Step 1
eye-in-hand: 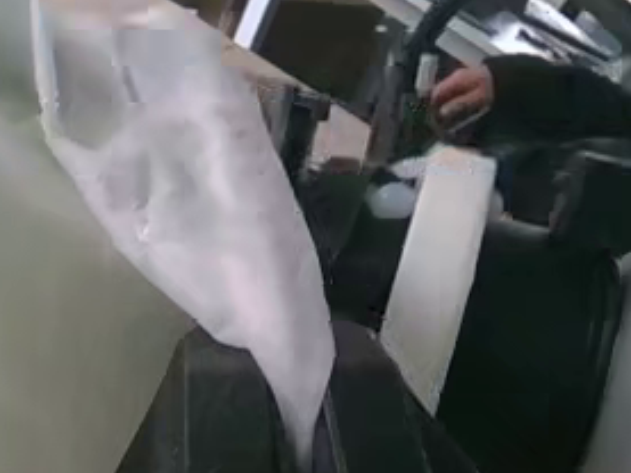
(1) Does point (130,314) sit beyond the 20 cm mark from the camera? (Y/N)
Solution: N.
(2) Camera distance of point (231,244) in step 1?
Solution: 8.3 cm.
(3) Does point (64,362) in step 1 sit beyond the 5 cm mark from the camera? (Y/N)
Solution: Y.
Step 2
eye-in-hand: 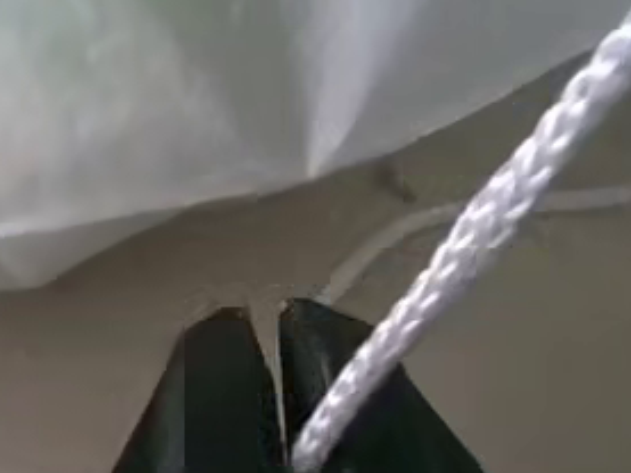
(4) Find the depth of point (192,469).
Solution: 6.4 cm.
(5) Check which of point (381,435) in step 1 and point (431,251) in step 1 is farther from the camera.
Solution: Point (431,251) in step 1.
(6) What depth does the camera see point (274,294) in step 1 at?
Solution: 7.9 cm.
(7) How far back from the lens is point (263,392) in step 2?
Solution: 7.4 cm.
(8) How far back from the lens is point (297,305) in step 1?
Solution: 7.9 cm.
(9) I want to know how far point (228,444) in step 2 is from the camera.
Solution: 6.6 cm.
